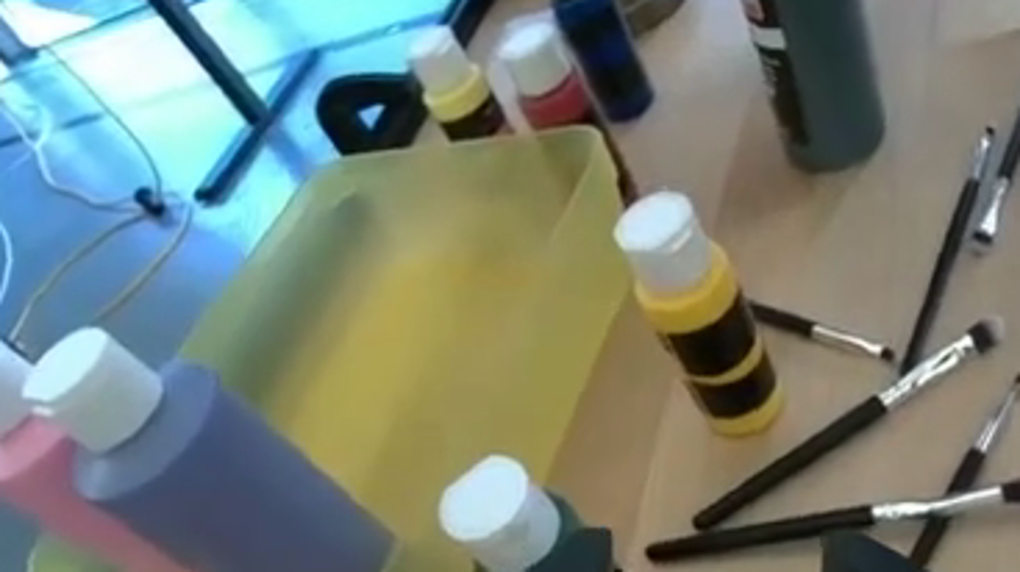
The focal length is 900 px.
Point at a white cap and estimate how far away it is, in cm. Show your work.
Position in the image: (95, 387)
Edges: (47, 353), (141, 427)
Span in pixels = sqrt((141 - 47)^2 + (427 - 353)^2) = 120 px
Real span ≈ 3.2 cm
Depth = focal length * real span / span in pixels = 900 * 3.2 / 120 = 24.0 cm
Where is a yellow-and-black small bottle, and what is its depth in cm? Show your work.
Position in the image: (687, 287)
Edges: (661, 335), (743, 294)
Span in pixels = sqrt((743 - 661)^2 + (335 - 294)^2) = 92 px
Real span ≈ 3.1 cm
Depth = focal length * real span / span in pixels = 900 * 3.1 / 92 = 30.3 cm
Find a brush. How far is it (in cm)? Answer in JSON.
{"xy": [976, 342], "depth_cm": 33.0}
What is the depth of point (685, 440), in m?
0.361
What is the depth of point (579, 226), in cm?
38.0
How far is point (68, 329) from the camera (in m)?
2.524
